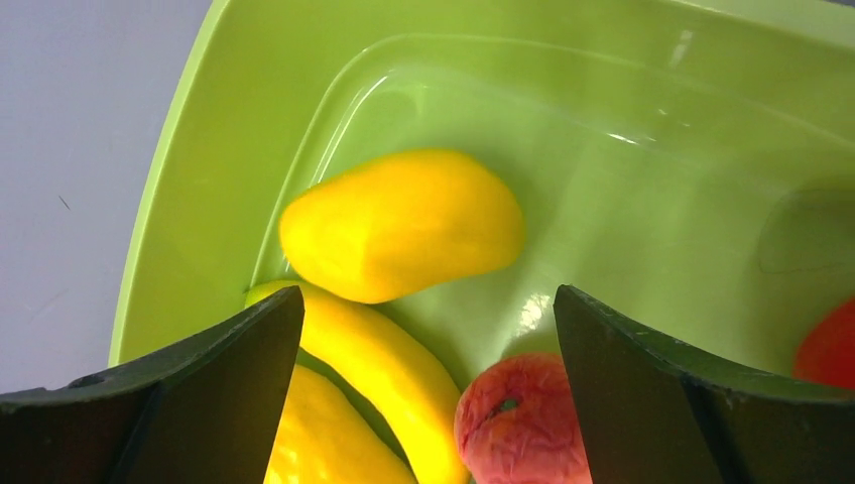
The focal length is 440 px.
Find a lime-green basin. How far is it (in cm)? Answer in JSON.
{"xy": [654, 113], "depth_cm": 16.6}
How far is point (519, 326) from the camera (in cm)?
20.7
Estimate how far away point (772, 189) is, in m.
0.16
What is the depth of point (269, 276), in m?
0.26
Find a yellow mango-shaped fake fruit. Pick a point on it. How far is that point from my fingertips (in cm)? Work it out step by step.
Where the fingertips would meet: at (428, 297), depth ≈ 14.9 cm
Yellow mango-shaped fake fruit: at (410, 224), depth ≈ 17.1 cm
Forward = object depth − fingertip depth = 17.1 − 14.9 = 2.2 cm
Right of the fingertips ≈ -0.7 cm
Down from the fingertips ≈ -2.6 cm
Straight-line distance = √(forward² + right² + down²) = √(2.2² + (-0.7)² + (-2.6)²) = 3.5 cm
